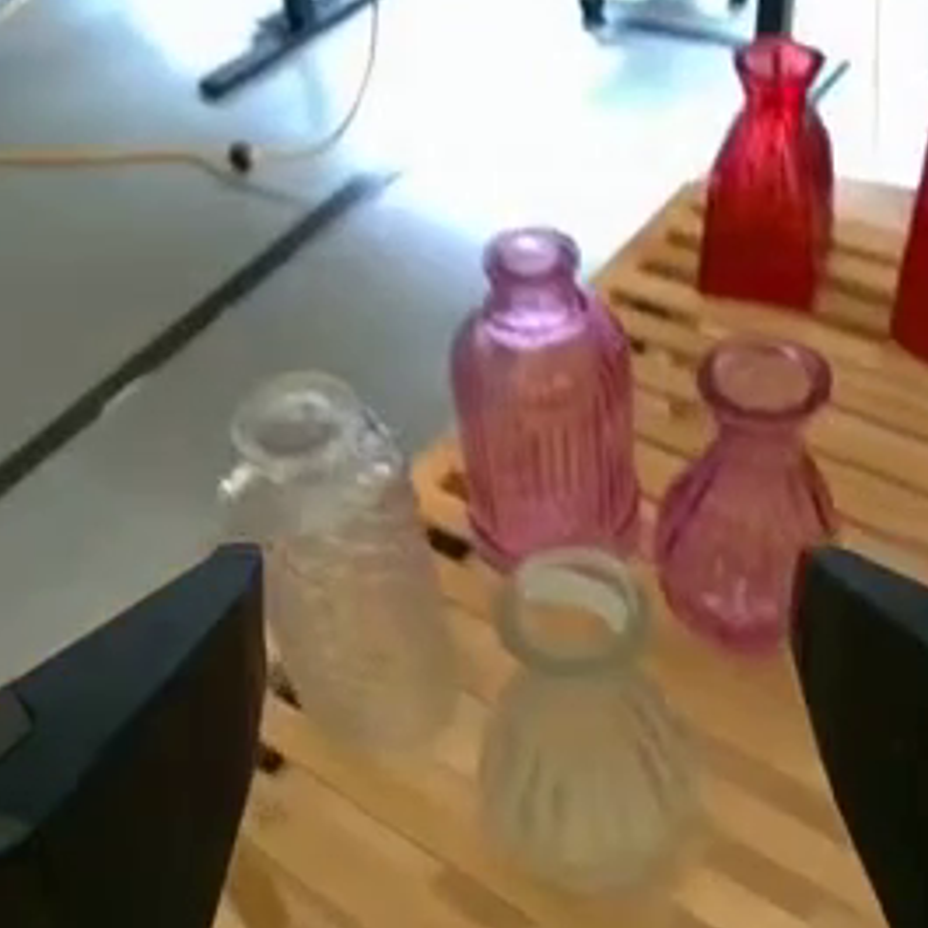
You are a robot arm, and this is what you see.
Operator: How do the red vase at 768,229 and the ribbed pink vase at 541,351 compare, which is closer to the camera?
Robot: The ribbed pink vase.
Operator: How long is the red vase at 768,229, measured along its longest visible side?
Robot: ~11 centimetres.
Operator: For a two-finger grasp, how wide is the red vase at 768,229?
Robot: ~5 centimetres.
